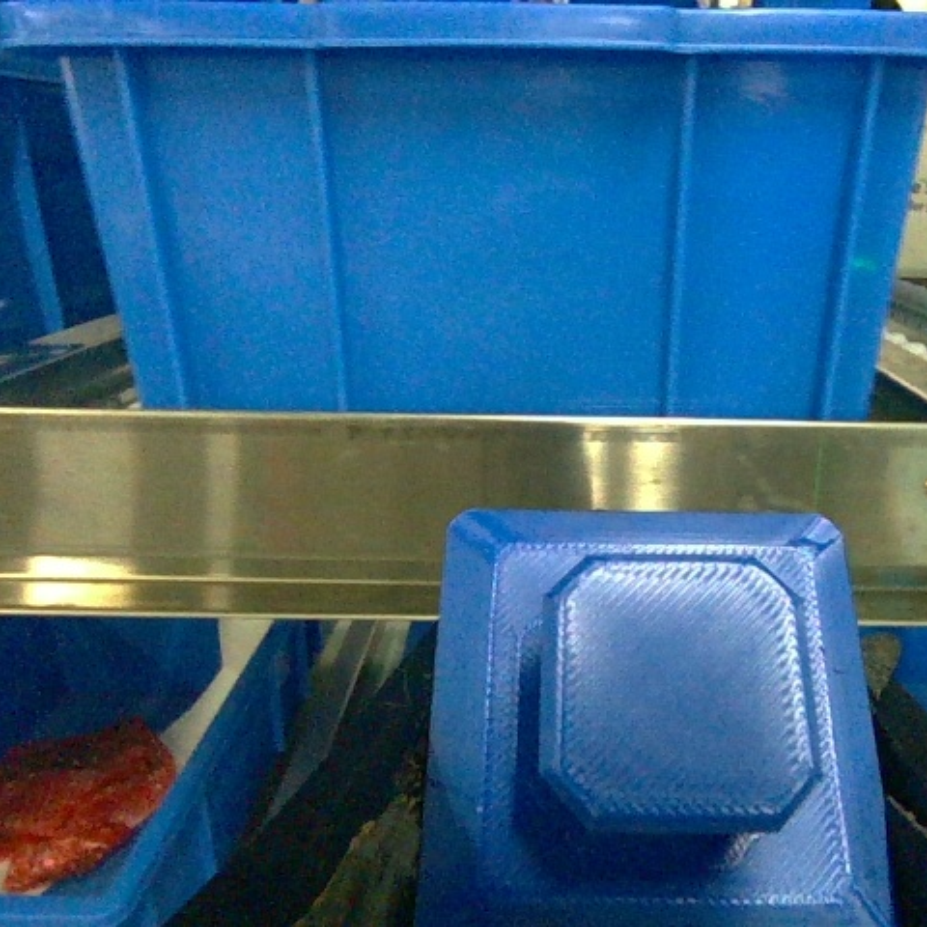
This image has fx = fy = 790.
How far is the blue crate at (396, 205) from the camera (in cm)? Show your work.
Actual span: about 30.8 cm
Opposite edges: (94, 201), (903, 214)
Span in pixels = sqrt((903 - 94)^2 + (214 - 201)^2) = 809 px
Distance from the camera = focal length * actual span / span in pixels = 790 * 30.8 / 809 = 30.1 cm
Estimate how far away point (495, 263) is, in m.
0.302
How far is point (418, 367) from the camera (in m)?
0.318
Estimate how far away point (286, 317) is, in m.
0.310
